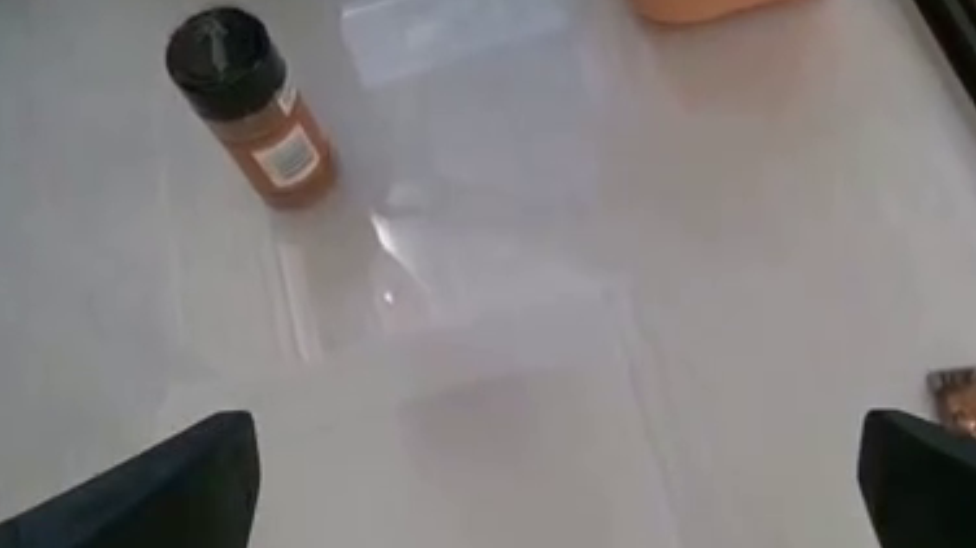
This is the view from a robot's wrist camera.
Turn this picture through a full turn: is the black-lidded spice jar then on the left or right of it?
left

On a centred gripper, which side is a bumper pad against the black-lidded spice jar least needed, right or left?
right

